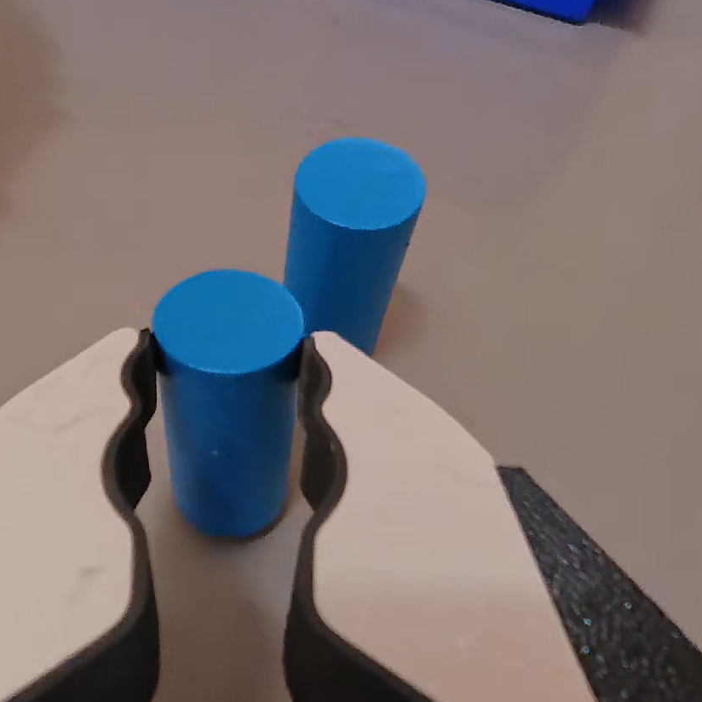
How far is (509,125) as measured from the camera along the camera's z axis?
278mm

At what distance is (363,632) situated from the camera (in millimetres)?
70

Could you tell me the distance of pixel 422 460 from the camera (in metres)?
0.096

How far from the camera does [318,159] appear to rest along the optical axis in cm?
16.4

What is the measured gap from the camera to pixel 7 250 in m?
0.211

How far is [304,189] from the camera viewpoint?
158 millimetres
